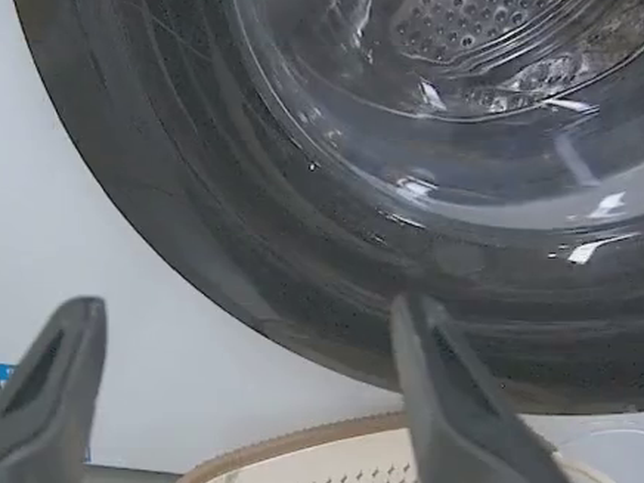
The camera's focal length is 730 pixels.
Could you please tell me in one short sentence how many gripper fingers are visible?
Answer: Two gripper fingers are visible.
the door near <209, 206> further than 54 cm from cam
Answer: no
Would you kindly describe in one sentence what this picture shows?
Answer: The picture shows a close view of a white front-loading washing machine with a round, dark-rimmed glass door, with grey gripper fingers in the foreground and part of a beige, brown-rimmed object with small holes at the bottom.
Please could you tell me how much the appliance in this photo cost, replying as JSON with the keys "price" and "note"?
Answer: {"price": null, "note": "The price can't be told from the photo."}
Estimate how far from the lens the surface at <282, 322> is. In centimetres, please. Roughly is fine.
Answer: roughly 43 cm
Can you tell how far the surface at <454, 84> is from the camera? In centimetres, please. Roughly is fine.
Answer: roughly 45 cm
